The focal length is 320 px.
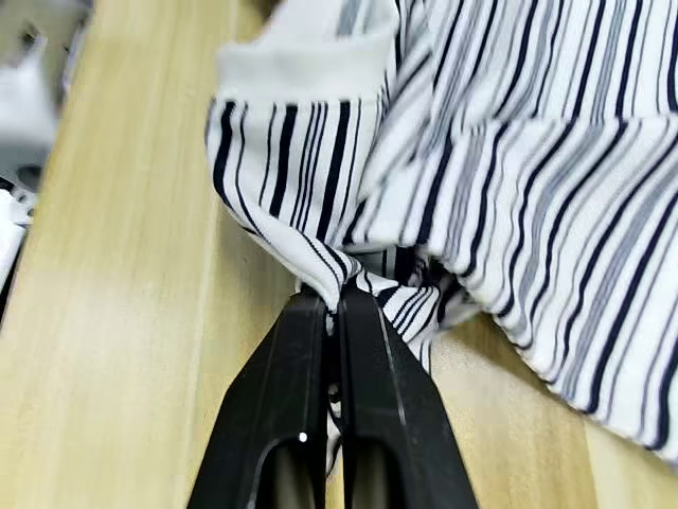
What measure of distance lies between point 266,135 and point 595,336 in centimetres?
13.2

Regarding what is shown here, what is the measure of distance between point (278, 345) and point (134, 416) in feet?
0.318

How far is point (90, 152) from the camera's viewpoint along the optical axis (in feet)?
0.526

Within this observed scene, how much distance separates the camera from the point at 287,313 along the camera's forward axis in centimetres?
7.6

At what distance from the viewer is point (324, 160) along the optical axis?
0.109m

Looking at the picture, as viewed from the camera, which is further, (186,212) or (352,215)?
(186,212)

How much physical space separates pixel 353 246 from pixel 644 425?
11.2 centimetres

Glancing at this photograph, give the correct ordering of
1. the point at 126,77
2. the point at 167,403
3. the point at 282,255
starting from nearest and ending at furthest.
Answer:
the point at 282,255
the point at 167,403
the point at 126,77

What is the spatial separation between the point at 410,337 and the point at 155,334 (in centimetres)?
10.4

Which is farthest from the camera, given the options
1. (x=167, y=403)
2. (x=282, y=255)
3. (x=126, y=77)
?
(x=126, y=77)

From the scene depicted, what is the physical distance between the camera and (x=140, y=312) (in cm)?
13.7

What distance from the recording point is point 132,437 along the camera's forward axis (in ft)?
0.403

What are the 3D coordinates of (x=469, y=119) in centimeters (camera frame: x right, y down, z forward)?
(5.2, -6.1, 12.8)

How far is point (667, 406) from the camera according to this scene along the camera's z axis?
10.2cm

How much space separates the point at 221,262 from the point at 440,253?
0.299 feet

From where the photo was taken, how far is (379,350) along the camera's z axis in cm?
6.6

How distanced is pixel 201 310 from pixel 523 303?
124 mm

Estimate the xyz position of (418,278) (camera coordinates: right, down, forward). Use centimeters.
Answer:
(2.7, 0.1, 10.8)

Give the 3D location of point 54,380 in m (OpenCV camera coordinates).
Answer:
(-0.116, 0.043, 0.131)

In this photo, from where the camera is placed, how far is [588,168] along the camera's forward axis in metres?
0.121

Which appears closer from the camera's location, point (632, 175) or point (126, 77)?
point (632, 175)

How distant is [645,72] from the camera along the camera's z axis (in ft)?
0.420

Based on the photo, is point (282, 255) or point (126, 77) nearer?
point (282, 255)
